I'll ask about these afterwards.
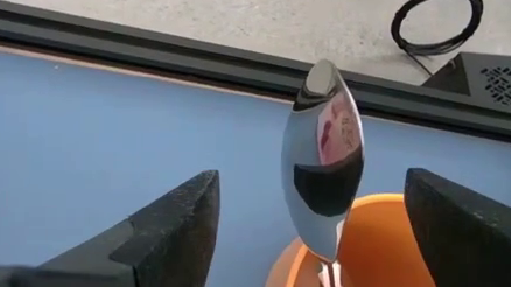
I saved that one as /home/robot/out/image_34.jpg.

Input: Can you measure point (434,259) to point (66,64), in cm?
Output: 21.3
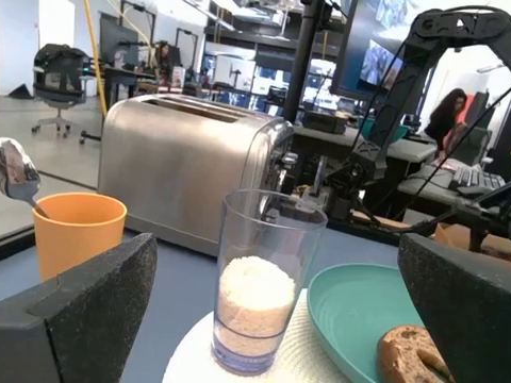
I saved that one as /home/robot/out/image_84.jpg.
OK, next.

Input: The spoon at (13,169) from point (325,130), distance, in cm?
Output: 90.8
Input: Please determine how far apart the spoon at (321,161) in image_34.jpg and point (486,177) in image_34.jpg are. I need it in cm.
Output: 21.0
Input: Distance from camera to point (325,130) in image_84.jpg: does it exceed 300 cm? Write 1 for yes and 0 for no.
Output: 0
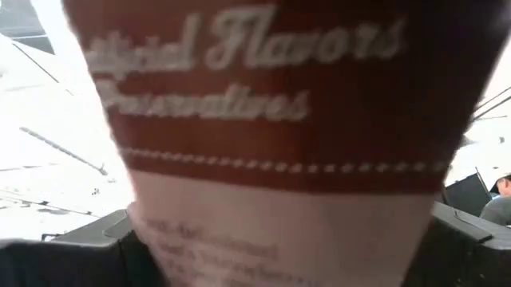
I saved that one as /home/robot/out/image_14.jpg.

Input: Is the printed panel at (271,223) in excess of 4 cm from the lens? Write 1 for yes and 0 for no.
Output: 1
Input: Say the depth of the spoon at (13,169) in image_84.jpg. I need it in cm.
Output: 27.5
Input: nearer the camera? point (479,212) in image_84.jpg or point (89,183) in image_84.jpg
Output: point (479,212) in image_84.jpg
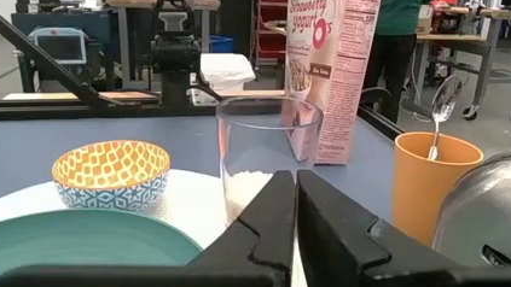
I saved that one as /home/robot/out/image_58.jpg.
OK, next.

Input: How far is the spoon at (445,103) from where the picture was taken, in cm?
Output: 39.4
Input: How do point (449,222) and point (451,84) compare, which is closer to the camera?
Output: point (449,222)
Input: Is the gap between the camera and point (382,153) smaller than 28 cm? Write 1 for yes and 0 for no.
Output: 0
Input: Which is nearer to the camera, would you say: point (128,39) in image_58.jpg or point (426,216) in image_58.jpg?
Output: point (426,216) in image_58.jpg
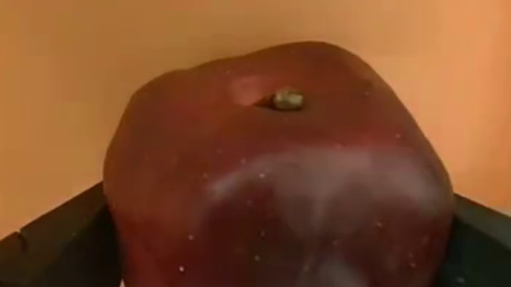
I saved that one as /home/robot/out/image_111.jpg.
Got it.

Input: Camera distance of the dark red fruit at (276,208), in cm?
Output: 6.8
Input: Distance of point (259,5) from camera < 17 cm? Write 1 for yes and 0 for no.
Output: 1
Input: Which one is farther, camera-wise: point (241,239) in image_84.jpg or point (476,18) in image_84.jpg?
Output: point (476,18) in image_84.jpg
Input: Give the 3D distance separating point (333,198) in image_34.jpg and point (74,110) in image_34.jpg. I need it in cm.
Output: 18.0
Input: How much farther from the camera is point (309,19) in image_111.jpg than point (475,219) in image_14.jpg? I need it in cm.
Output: 4.8
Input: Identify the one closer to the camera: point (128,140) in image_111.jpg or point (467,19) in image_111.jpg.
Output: point (128,140) in image_111.jpg
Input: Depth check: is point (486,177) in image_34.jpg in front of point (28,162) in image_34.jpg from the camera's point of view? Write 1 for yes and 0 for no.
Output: 0
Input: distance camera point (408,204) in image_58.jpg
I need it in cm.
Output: 37.2
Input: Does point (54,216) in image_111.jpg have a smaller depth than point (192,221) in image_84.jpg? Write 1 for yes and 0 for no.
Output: 1
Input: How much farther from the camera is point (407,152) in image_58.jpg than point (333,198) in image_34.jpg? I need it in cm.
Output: 27.5
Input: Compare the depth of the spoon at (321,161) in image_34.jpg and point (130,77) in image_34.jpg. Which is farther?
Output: point (130,77) in image_34.jpg
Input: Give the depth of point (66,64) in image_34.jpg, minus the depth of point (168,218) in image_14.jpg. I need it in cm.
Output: 15.6
